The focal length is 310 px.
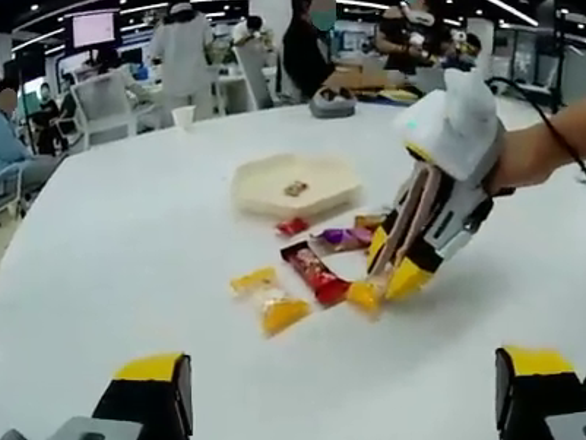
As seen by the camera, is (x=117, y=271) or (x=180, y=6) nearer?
(x=117, y=271)

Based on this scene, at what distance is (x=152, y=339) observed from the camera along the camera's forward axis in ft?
0.882

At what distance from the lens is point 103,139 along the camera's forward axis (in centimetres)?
185.5

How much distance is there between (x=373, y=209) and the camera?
453mm

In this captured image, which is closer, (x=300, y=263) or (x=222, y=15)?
(x=300, y=263)

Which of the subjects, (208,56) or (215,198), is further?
(208,56)

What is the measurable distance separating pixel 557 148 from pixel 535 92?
6.605 feet

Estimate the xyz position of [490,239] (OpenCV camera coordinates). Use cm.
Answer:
(27.1, 2.9, 36.6)

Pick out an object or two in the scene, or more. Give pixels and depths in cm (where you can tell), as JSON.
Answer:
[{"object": "tray", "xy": [256, 192]}, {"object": "yellow snack", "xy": [366, 296], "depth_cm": 28.8}]

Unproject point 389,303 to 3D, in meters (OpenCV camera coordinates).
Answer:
(0.095, 0.085, 0.294)

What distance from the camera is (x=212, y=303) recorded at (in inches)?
12.25

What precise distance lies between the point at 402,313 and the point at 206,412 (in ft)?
0.664

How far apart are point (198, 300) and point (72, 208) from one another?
0.433 m

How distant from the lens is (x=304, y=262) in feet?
1.123

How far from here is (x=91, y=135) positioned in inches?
72.29

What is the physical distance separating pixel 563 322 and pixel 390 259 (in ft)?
0.703

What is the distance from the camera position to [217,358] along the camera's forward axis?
253 mm

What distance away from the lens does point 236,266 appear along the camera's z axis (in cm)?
36.2
